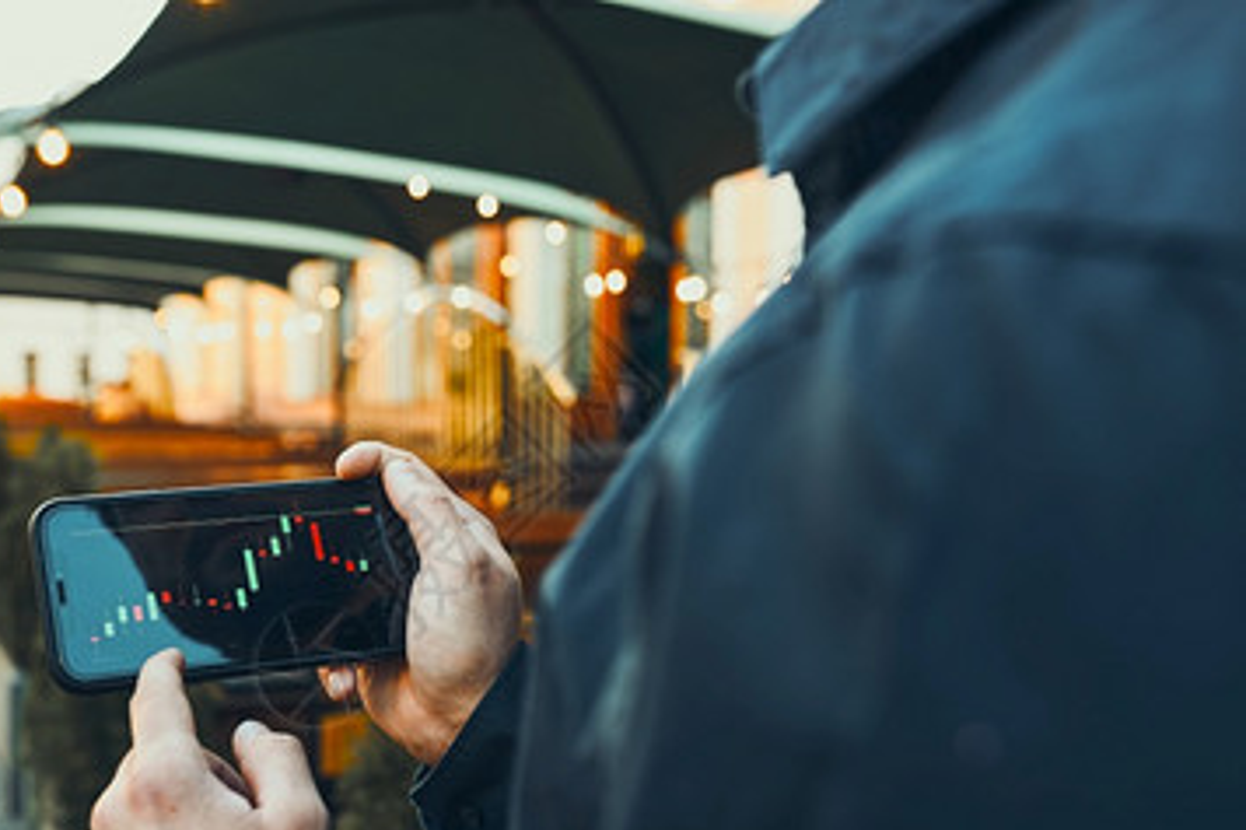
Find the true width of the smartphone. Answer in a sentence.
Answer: The physical width of the smartphone comes out to 7.4 centimetres.
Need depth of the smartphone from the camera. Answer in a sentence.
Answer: The estimated depth of the smartphone from the camera is 87.4 centimetres.
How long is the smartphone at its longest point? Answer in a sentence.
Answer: End to end, the smartphone spans about 14.6 centimetres.
